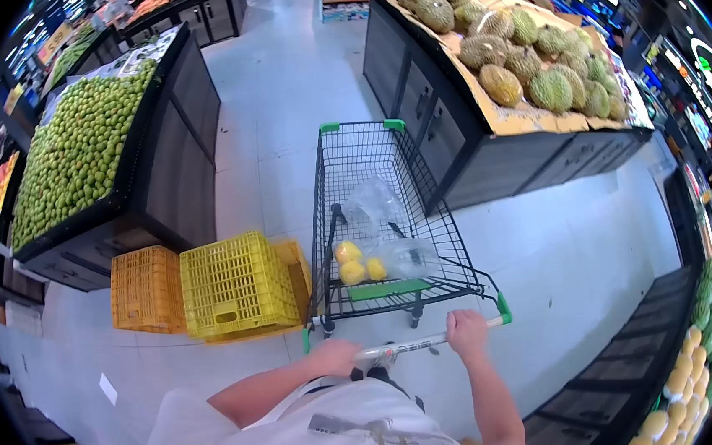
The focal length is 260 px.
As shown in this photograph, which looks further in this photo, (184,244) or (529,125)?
(184,244)

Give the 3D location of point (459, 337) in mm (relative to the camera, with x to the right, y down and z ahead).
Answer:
(230, 259, 507)

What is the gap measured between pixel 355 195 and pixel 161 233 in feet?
3.004

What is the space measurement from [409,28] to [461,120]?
0.741m

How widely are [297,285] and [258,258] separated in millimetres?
682

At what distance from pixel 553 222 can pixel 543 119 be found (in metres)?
1.238

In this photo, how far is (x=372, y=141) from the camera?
3.711 feet

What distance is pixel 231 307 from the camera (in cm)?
84.0

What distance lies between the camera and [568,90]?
74.8cm

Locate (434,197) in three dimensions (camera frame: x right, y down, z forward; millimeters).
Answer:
(474, -149, 1508)

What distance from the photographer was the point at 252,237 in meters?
0.959

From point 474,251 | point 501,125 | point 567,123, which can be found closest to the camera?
point 501,125

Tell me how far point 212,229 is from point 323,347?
1.376 meters

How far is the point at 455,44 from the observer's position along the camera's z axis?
3.559 feet

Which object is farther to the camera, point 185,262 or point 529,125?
point 185,262

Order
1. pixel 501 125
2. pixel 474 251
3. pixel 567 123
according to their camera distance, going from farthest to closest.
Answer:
pixel 474 251, pixel 567 123, pixel 501 125

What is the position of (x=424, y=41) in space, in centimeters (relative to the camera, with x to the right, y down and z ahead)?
(36.4, -98.6, 112.6)

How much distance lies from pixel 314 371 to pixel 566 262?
2.029 meters

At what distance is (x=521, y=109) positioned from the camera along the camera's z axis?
0.832 m

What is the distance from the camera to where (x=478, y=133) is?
0.964 meters

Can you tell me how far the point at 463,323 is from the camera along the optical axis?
51.9 centimetres

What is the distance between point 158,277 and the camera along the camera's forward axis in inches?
34.59
